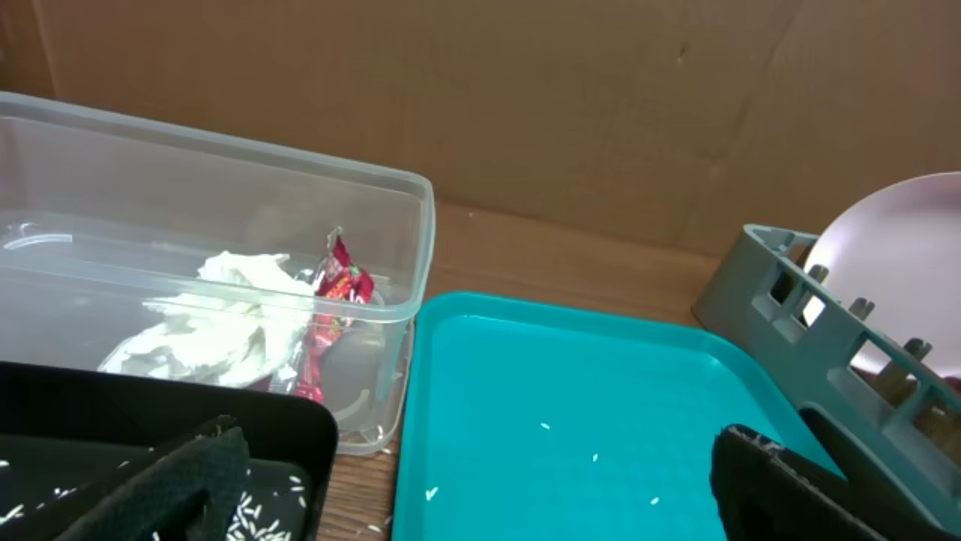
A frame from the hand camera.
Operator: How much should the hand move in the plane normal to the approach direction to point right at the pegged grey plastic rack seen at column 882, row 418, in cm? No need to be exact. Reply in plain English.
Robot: The in-plane displacement from the gripper axis to the pegged grey plastic rack seen at column 882, row 418 amounts to 27 centimeters to the right and 16 centimeters down.
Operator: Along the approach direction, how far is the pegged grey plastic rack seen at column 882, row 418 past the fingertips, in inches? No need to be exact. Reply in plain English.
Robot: Counting only the direction the gripper points, the pegged grey plastic rack seen at column 882, row 418 is ahead of the jaw tips by 7 inches.
